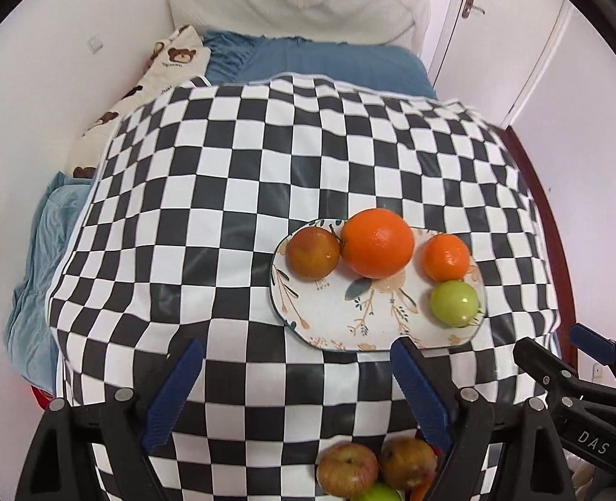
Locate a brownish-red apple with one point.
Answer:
(312,253)

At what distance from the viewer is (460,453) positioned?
43 millimetres

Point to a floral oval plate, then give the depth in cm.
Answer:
[336, 318], 27.9 cm

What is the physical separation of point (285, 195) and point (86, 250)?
310mm

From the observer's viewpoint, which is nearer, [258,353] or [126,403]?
[126,403]

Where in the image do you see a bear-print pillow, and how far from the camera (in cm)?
[172, 62], 91.9 cm

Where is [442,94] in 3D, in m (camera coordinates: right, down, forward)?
(1.046, -1.208, 1.585)

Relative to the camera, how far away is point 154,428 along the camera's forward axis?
56mm

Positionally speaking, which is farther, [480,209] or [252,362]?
[480,209]

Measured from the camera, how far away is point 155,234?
268 mm

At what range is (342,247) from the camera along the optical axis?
10.75 inches

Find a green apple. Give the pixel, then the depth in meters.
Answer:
[454,303], 0.257 meters

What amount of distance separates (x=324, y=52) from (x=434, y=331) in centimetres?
141.9

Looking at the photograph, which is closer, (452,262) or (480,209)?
(452,262)

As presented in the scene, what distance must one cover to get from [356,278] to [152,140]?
335 millimetres

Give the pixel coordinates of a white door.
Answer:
(509, 36)

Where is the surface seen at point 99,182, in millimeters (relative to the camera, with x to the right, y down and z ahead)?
(-358, -125, 344)

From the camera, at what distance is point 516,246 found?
0.321m

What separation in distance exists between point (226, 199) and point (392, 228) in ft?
0.612

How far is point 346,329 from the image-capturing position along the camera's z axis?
0.271 meters

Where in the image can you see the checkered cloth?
[228,188]

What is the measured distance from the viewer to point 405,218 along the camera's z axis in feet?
1.112

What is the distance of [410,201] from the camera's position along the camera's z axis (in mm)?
346
